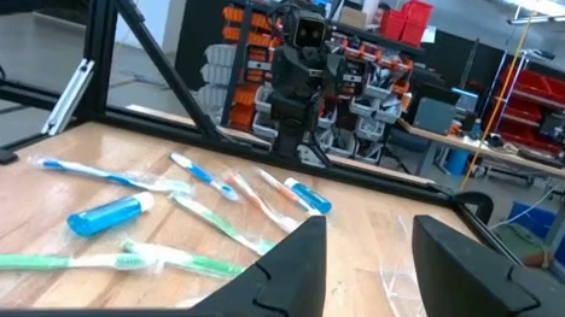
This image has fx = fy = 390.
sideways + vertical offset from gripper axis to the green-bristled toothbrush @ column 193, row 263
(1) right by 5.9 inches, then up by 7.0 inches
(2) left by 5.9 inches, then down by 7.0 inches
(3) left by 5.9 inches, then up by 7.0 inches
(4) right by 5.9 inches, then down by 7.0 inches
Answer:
2
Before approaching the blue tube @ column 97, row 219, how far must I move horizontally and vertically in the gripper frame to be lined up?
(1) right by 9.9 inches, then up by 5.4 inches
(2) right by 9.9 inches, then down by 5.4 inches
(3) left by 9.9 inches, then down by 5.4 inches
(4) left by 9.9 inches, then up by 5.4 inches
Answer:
3
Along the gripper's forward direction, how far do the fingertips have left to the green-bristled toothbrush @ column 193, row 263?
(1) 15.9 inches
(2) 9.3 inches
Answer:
2
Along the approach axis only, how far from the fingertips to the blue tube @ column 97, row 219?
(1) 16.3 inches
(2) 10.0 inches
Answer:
2
